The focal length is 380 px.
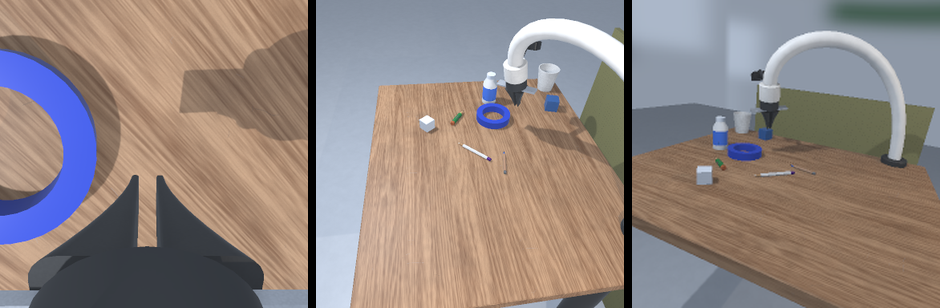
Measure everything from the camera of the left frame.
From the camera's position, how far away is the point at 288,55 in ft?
0.811

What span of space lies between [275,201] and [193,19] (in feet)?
0.457

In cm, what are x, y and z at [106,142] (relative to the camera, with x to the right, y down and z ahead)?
(-3.1, -0.8, 24.7)

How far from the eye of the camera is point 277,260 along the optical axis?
0.289 meters

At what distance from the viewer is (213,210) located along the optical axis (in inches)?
10.64

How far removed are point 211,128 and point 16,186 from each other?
132 mm

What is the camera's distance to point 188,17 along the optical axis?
0.232 meters

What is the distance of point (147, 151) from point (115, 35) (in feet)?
0.248

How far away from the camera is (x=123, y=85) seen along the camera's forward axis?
9.38 inches

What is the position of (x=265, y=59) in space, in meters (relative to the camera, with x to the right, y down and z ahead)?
(0.072, -0.061, 0.246)

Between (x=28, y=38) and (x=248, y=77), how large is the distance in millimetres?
138

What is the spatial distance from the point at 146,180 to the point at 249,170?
7.3cm

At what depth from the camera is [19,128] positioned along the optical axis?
237mm

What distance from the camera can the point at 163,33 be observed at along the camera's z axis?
0.233 meters

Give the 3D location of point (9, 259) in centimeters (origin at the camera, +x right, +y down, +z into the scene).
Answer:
(-9.7, 7.1, 26.0)

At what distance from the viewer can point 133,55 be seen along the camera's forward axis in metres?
0.234

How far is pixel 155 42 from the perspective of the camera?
23.4 cm
